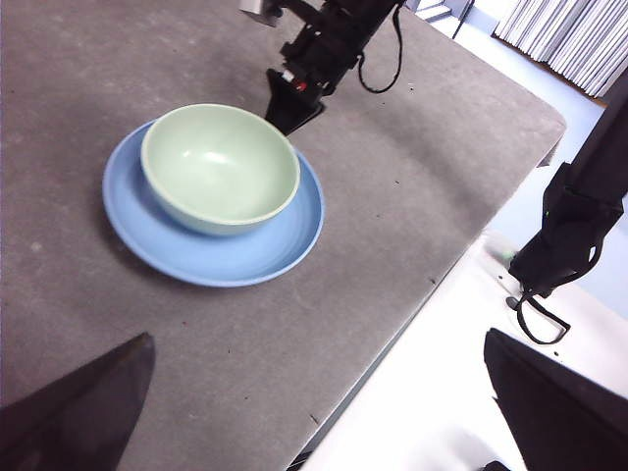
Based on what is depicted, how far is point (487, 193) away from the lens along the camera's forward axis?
661mm

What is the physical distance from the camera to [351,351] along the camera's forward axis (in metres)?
0.428

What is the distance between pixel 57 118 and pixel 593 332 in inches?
27.01

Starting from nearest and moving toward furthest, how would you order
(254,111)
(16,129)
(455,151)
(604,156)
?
(604,156), (16,129), (254,111), (455,151)

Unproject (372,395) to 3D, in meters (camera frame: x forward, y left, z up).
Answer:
(0.413, -0.047, -0.148)

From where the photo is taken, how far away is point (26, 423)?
0.078 metres

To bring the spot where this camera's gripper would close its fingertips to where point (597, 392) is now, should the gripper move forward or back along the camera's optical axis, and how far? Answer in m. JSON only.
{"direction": "back", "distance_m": 0.037}

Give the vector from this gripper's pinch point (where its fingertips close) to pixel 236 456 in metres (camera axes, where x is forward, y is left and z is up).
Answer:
(0.220, 0.066, -0.140)

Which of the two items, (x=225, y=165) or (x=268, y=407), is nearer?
(x=268, y=407)

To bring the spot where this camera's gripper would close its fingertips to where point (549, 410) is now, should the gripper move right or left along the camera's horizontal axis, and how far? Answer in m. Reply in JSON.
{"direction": "right", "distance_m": 0.045}

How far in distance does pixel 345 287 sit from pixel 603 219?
274 millimetres

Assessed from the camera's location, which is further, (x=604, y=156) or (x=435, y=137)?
(x=435, y=137)

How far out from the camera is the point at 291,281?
45.7 cm

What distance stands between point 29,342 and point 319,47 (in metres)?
0.379

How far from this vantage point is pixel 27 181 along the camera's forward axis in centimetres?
44.1

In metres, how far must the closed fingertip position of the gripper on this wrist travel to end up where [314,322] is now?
0.318

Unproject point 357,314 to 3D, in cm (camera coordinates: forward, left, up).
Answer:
(45.7, -3.7, -8.1)

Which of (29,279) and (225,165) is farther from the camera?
(225,165)

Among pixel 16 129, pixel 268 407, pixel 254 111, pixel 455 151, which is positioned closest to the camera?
pixel 268 407

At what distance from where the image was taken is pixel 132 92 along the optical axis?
1.862 feet

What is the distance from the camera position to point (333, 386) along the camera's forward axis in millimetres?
401

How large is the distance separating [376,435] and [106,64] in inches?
21.82

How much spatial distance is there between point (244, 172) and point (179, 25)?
1.207 ft

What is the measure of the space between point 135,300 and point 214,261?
7.7 centimetres

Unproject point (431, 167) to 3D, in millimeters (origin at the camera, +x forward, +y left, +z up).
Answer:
(664, -163, 102)

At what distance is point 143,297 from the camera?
15.67 inches

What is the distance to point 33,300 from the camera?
37.0 cm
